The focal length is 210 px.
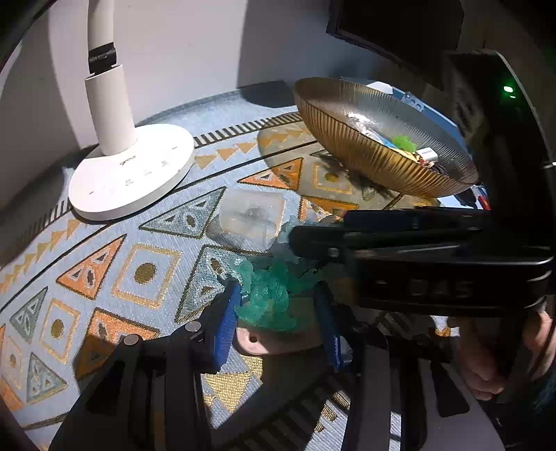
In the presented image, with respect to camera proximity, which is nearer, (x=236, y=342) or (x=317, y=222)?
(x=236, y=342)

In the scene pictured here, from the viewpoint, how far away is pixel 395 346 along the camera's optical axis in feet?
0.22

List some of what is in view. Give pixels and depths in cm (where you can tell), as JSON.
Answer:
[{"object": "white desk lamp", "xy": [132, 170], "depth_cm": 16.7}, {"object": "dark monitor", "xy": [392, 24]}, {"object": "plain pale wall", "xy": [195, 45]}, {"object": "light blue patterned cloth", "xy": [115, 277], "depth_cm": 12.2}]

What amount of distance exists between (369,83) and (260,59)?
270mm

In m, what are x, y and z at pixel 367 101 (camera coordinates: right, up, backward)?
(0.166, 0.236, -0.309)

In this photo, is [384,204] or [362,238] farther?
[384,204]

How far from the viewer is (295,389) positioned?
100mm

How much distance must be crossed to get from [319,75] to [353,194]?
0.35m

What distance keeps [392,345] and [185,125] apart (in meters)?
0.32

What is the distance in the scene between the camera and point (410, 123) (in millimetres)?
291

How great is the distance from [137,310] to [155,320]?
1.5cm

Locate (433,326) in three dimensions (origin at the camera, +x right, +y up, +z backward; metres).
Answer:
(0.131, -0.079, -0.128)

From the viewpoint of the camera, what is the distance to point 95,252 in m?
0.13

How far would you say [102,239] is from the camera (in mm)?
137

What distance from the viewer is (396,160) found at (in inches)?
5.58

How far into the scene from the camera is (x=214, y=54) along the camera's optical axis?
0.23 m

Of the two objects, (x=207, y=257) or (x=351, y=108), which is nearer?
(x=207, y=257)

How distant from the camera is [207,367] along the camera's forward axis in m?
0.07
